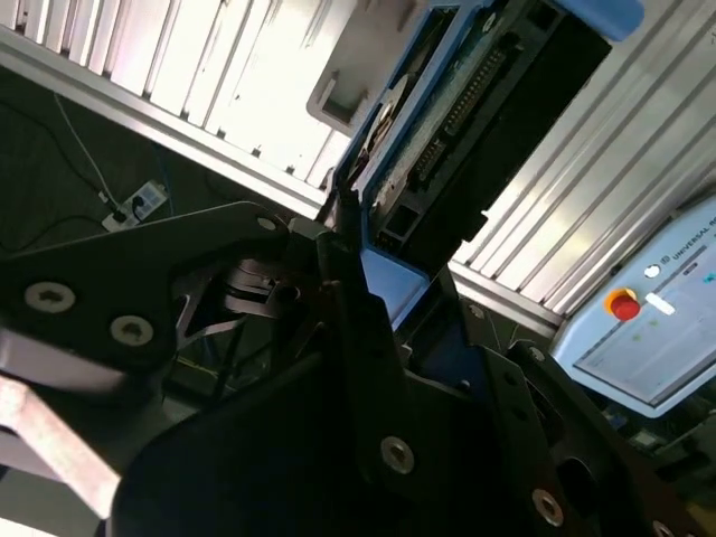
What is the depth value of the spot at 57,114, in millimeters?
The spot at 57,114 appears at a camera distance of 1239 mm.
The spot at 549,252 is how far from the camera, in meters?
The spot at 549,252 has a depth from the camera of 0.533 m.
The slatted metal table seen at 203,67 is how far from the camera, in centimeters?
The depth of the slatted metal table seen at 203,67 is 42.8 cm.
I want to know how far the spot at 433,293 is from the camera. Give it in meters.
The camera is separated from the spot at 433,293 by 0.134 m.
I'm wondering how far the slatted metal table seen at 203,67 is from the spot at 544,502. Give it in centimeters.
In the real scene, the spot at 544,502 and the slatted metal table seen at 203,67 are separated by 46.2 cm, point to point.
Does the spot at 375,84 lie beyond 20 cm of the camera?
Yes
